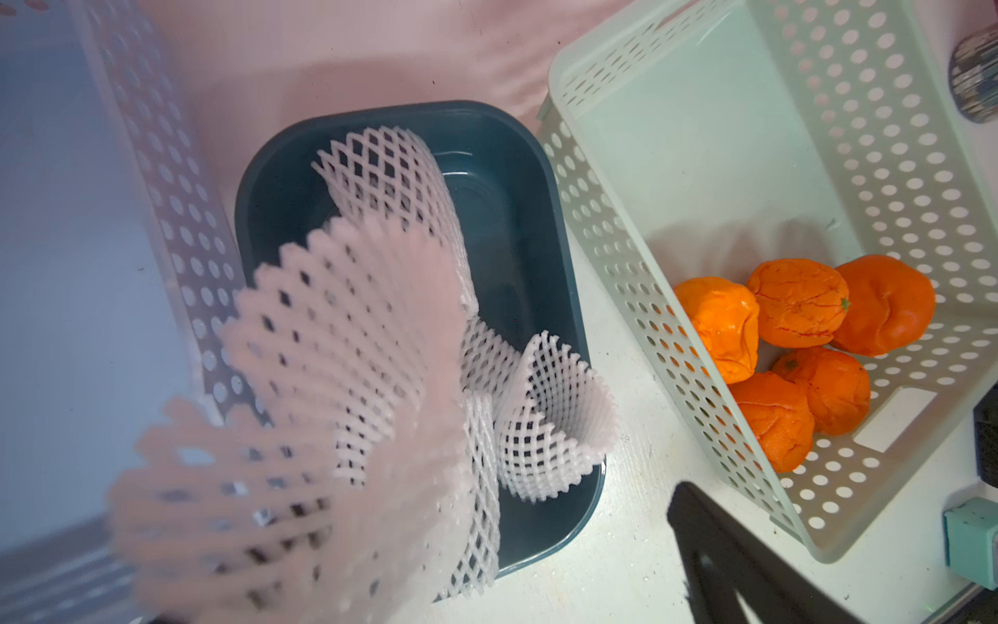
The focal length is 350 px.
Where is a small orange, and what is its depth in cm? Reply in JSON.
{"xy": [719, 304], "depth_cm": 23.1}
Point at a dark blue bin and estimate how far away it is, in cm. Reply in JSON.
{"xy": [494, 163], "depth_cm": 22.8}
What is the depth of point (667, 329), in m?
0.229
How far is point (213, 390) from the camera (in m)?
0.151
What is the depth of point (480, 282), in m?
0.251
